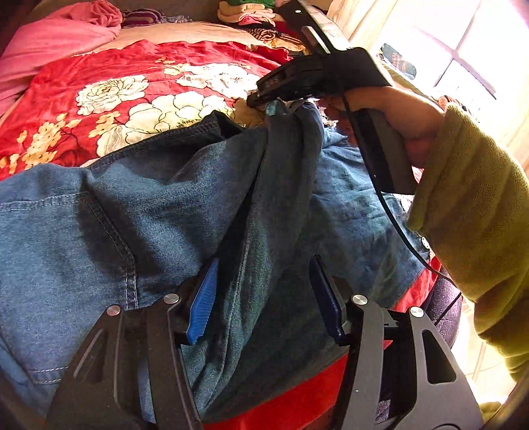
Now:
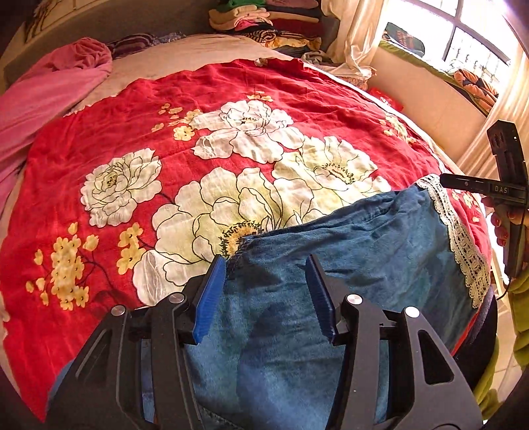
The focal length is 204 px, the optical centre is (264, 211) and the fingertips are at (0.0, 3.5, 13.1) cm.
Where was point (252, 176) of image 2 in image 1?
[216, 100]
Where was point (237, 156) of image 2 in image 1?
[209, 89]
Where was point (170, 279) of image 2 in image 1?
[128, 141]
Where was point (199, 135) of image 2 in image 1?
[183, 74]
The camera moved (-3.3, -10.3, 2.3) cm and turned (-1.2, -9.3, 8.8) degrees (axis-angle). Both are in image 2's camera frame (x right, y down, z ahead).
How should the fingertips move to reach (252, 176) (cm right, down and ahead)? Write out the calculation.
Same point in image 1: (216, 100)
Lens distortion: too large to triangulate
Depth by eye ≈ 21.4 cm
Right of the camera = (x - centre x) × depth / focal length = (252 - 264) × 21.4 / 204 = -1.3 cm
Down from the camera = (y - centre y) × depth / focal length = (176 - 211) × 21.4 / 204 = -3.7 cm
Offset = (right, down, depth) - fingertips = (-1.3, -3.7, 21.4) - (0.0, 3.5, 13.1) = (-1.3, -7.2, 8.3) cm
Between the fingers? no
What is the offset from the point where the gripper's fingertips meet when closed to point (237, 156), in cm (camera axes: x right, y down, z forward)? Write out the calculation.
Same point in image 1: (209, 89)
Lens distortion: too large to triangulate
Depth by eye ≈ 22.8 cm
Right of the camera ≈ -3.0 cm
Down from the camera ≈ -6.3 cm
Offset = (right, down, depth) - fingertips = (-3.0, -6.3, 22.8) - (0.0, 3.5, 13.1) = (-3.0, -9.8, 9.7) cm
Between the fingers? no
